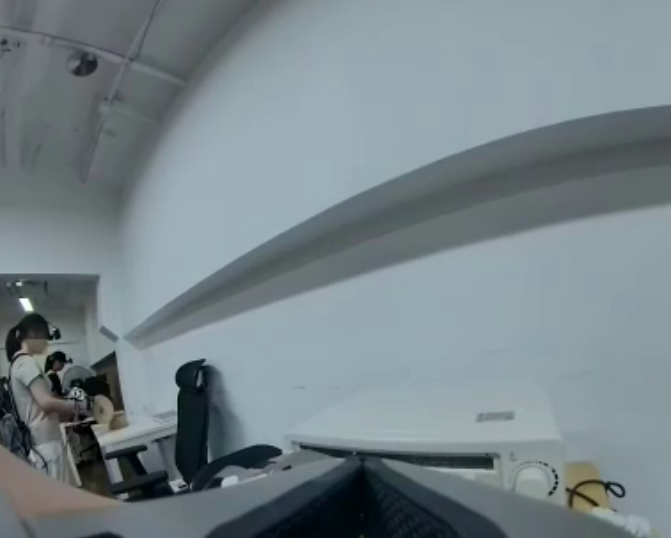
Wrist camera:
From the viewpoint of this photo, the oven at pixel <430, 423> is 320 mm away.
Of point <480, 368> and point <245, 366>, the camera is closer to point <480, 368>.
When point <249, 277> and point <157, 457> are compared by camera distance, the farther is point <157, 457>.
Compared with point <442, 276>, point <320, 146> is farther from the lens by 111 mm.
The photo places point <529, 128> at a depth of 453 mm.
